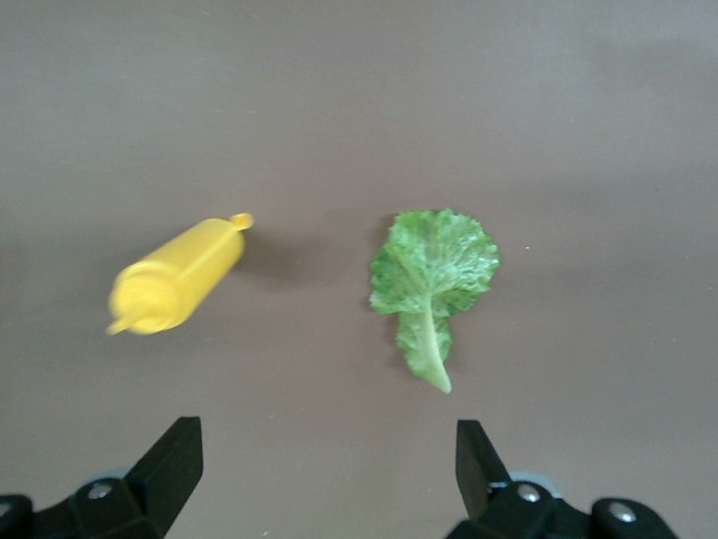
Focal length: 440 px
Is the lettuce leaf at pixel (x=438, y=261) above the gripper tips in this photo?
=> yes
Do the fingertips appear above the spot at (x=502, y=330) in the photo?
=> no
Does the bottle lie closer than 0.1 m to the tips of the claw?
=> no
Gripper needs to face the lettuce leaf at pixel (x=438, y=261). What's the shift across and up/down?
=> right 0.082 m; up 0.042 m
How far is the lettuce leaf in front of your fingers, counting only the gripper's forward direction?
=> 0.237 m
